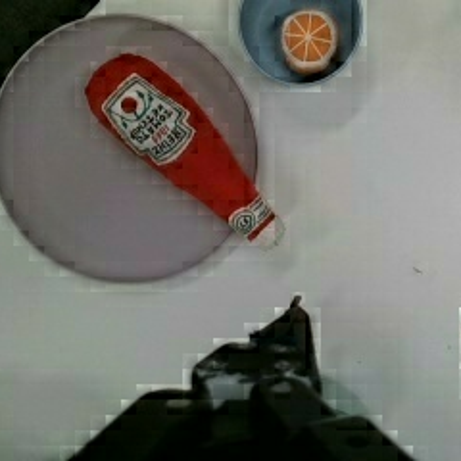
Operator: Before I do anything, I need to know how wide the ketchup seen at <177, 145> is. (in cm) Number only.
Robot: 6.0
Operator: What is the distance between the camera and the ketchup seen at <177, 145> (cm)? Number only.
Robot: 50.8
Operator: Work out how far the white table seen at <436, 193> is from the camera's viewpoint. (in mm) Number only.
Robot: 561
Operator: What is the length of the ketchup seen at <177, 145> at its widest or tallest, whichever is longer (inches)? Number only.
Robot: 8.4
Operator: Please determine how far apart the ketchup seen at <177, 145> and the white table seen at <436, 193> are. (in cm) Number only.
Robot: 24.6
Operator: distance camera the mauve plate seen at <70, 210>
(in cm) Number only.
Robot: 53.1
